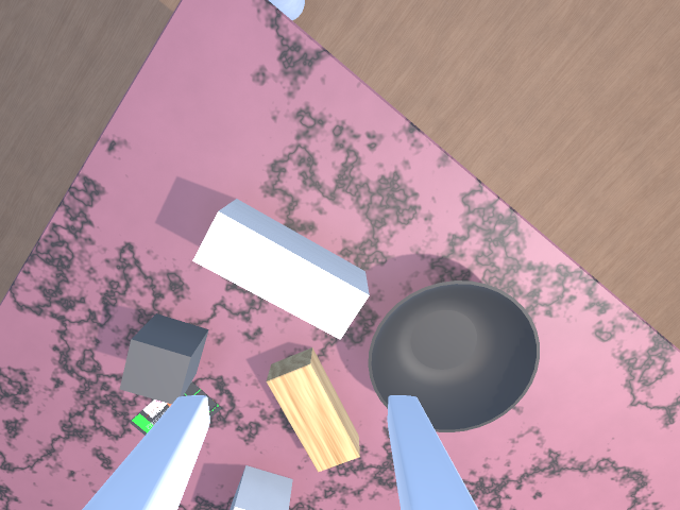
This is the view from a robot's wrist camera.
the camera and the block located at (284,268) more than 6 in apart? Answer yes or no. Yes.
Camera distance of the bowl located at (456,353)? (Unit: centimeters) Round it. Along the camera's viewing axis, the bowl located at (456,353) is 42 cm out.
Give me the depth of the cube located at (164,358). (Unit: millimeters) The cube located at (164,358) has a depth from the camera of 369 mm.
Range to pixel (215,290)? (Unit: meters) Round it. Pixel (215,290) has a depth from the camera of 0.41 m.
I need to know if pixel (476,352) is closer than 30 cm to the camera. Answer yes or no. No.
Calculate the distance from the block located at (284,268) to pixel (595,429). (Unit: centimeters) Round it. Pixel (595,429) lies at a distance from the block located at (284,268) of about 38 cm.
